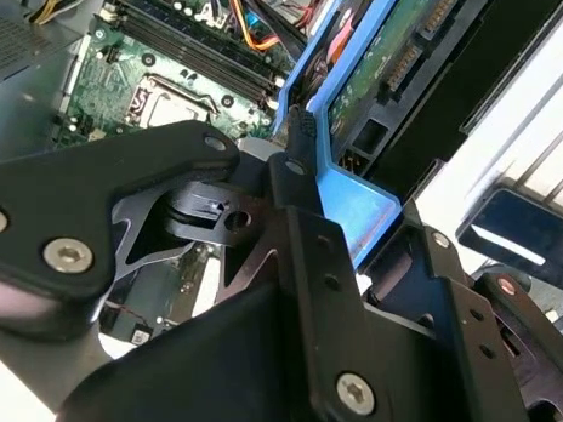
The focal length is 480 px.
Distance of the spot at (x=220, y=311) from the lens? roughly 76 millimeters
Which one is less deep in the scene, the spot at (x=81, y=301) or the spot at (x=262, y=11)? the spot at (x=81, y=301)
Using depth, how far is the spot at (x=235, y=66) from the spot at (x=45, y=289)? roughly 368 millimeters
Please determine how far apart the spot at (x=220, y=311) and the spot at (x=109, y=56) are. roughly 387 millimeters
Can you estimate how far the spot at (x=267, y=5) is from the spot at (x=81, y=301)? roughly 321 millimeters
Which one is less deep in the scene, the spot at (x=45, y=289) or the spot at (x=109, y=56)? the spot at (x=45, y=289)
